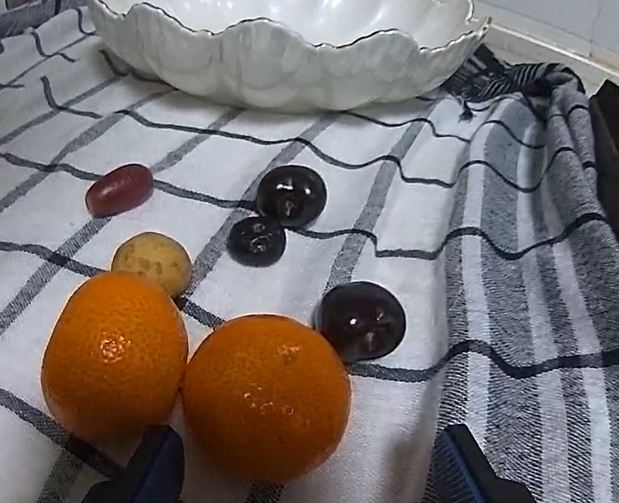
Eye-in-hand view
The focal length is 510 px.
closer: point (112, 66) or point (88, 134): point (88, 134)
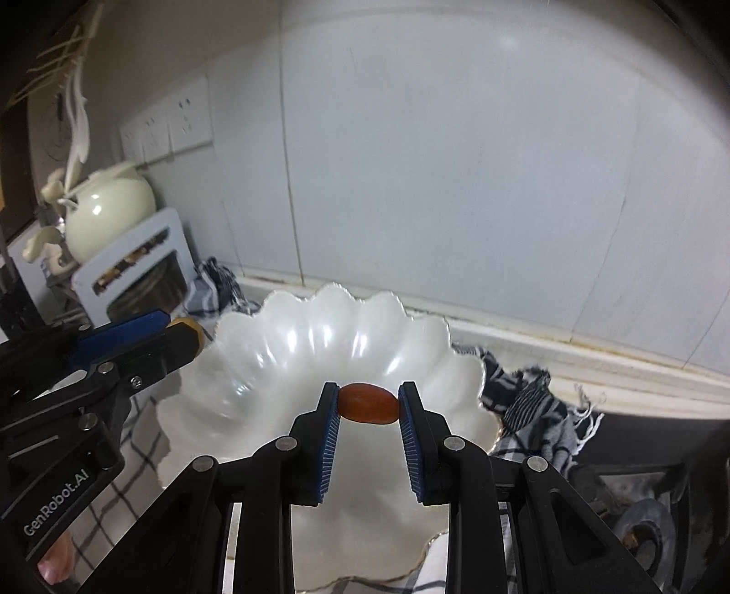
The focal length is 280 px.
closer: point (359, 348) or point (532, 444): point (532, 444)
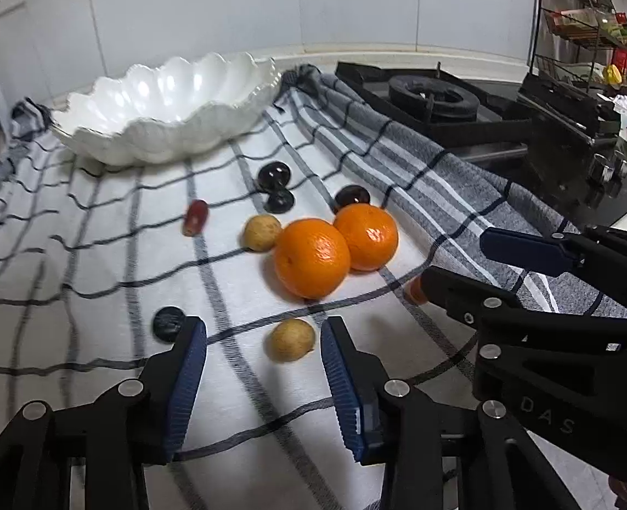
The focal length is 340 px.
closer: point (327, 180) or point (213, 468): point (213, 468)
